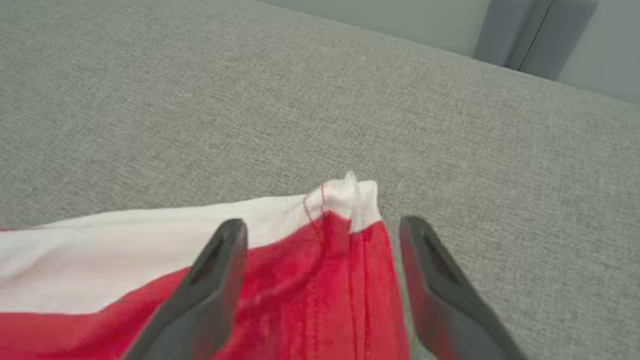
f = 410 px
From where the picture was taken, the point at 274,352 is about 128mm away.
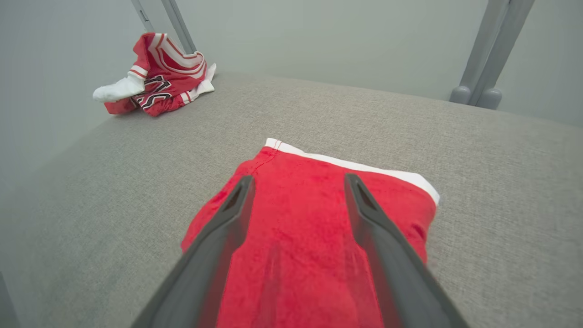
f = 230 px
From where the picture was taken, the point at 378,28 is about 517mm away.
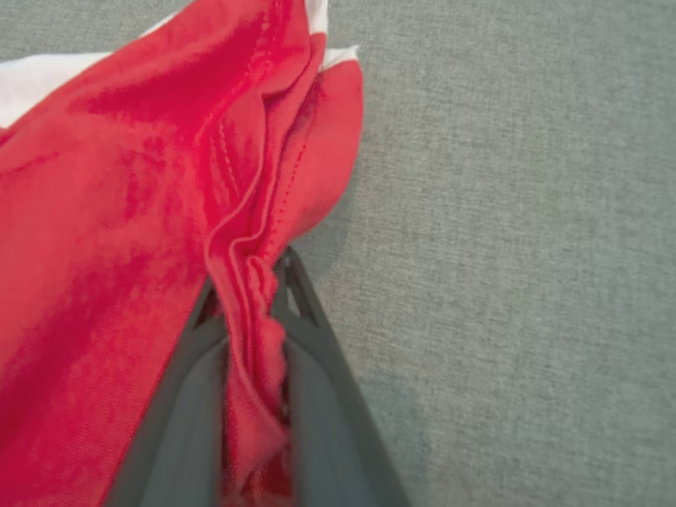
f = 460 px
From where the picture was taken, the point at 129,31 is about 151mm away.
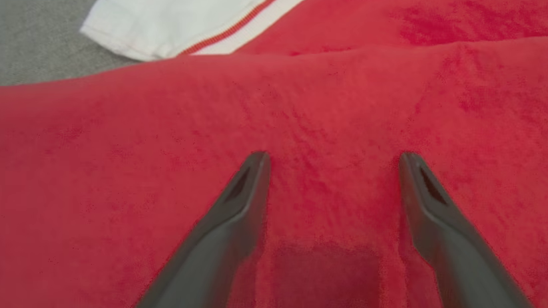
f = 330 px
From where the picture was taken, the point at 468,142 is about 103mm away.
